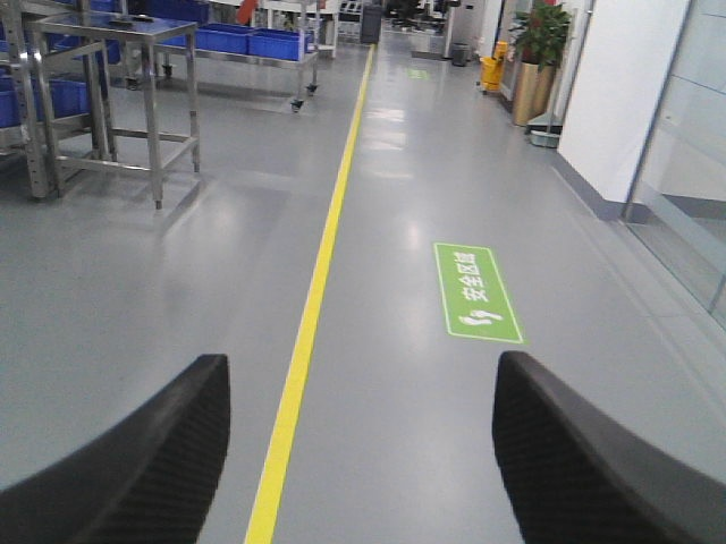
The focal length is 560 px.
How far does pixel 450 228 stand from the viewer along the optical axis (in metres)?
2.84

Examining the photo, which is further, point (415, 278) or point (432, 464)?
point (415, 278)

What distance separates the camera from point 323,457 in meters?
1.42

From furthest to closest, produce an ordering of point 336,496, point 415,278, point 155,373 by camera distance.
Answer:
point 415,278 > point 155,373 > point 336,496

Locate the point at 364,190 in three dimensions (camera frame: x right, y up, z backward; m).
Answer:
(0.010, 0.360, -3.204)

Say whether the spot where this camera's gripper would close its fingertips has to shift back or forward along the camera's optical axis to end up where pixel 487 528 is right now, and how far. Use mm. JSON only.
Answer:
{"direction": "forward", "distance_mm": 1173}

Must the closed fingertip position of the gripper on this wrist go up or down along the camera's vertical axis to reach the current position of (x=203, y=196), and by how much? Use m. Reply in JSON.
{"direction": "up", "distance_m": 0.322}

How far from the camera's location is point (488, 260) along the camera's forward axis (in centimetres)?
257.2

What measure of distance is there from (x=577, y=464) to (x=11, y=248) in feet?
8.25

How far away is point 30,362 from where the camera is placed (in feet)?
5.30

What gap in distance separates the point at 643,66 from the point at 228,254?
2.30 metres

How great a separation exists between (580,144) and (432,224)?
54.46 inches

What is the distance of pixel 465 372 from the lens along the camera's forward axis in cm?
180.0

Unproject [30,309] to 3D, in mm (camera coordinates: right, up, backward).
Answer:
(-1082, -183, -1839)

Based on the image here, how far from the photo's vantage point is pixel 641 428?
5.449 feet

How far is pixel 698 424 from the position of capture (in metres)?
1.71

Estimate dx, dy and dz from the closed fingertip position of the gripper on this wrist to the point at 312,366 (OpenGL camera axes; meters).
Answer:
(-0.156, -0.320, -1.615)

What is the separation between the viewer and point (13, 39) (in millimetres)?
2238

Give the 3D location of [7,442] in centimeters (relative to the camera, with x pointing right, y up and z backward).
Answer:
(-85.0, -45.3, -134.9)

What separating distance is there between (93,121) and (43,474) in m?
3.39

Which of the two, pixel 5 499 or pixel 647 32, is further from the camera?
pixel 647 32

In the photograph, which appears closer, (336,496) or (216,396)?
(216,396)

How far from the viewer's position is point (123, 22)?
8.389 ft

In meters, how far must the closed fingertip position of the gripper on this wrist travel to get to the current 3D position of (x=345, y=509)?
1.30

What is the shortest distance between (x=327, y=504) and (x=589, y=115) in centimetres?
304.8

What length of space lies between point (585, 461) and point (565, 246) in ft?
9.50

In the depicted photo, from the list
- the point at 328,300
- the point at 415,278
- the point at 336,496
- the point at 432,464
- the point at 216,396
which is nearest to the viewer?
the point at 216,396
